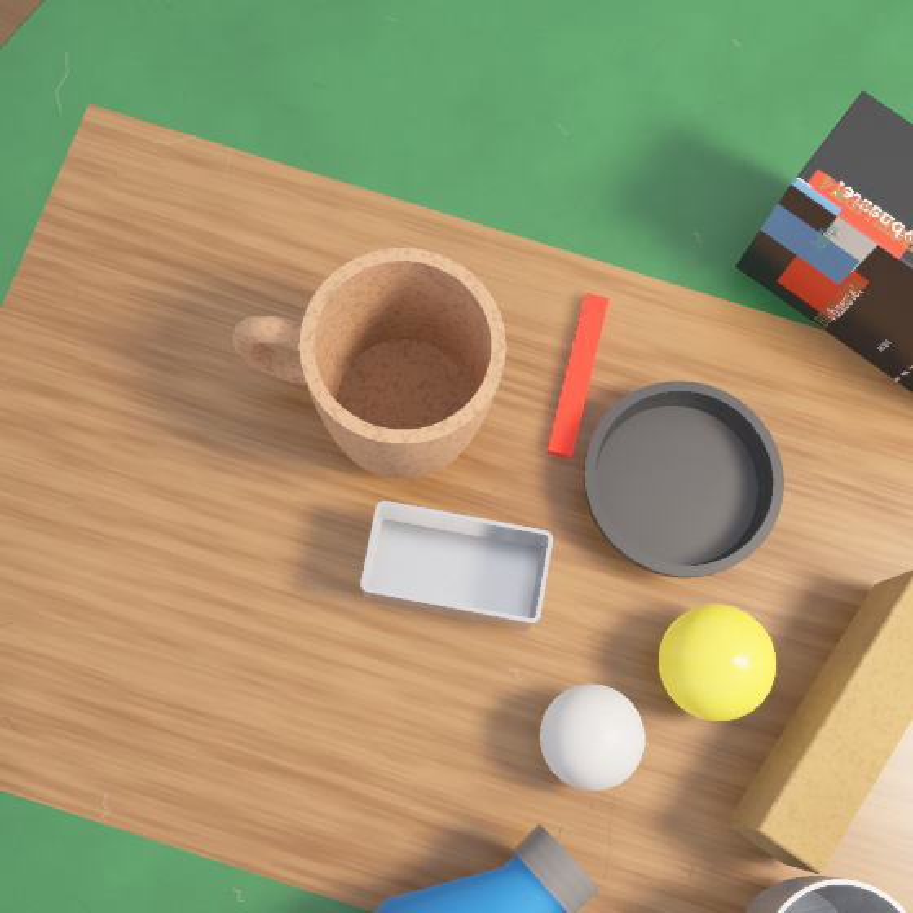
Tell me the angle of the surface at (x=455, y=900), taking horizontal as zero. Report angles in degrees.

About 56°

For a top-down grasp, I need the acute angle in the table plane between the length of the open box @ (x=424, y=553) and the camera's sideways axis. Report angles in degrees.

About 10°

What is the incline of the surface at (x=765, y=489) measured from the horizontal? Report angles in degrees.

About 79°

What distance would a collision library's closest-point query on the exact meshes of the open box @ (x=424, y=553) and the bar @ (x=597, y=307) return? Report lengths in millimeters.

About 37 mm

